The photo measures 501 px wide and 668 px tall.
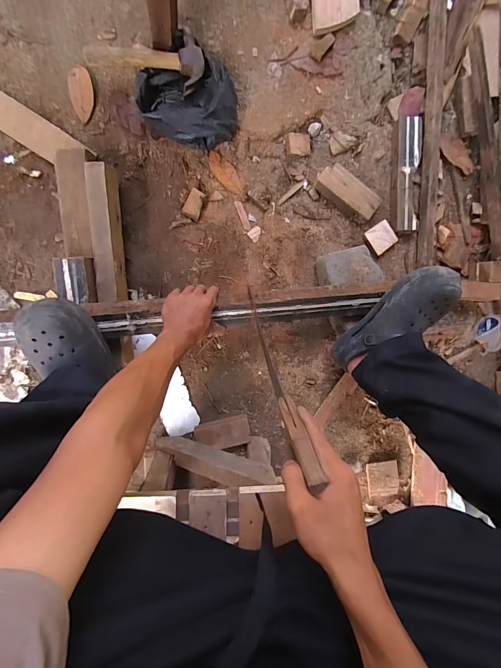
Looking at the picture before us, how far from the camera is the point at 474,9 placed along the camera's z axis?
27.45 inches

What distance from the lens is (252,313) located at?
60.9 centimetres

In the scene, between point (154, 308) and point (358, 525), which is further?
point (154, 308)

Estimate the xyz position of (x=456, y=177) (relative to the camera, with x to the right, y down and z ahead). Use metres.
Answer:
(0.482, -0.365, 0.755)

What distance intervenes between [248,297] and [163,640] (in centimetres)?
46.7

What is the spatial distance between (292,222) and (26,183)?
21.64 inches

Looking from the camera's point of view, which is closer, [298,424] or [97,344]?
[298,424]

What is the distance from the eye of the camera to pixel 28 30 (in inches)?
24.25

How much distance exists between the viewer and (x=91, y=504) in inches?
9.84

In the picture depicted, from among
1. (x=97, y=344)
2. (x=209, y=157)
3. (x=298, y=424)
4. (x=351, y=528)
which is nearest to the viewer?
(x=351, y=528)

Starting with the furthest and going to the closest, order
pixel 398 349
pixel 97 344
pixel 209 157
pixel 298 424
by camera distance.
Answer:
pixel 209 157 > pixel 398 349 > pixel 97 344 > pixel 298 424

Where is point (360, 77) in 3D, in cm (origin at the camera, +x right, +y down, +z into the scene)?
(24.2, -56.7, 71.4)

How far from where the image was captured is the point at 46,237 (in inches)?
25.77

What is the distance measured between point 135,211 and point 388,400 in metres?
0.615

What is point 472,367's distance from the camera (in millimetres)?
815

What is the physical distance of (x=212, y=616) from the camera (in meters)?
0.291

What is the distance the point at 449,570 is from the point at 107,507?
0.392 m

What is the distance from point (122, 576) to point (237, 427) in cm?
43.2

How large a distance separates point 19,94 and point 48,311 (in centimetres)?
47.3

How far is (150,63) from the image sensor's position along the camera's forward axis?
2.037 feet

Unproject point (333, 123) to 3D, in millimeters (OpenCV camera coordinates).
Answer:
(183, -465, 715)

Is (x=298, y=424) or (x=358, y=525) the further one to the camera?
(x=298, y=424)

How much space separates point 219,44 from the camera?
0.667 meters
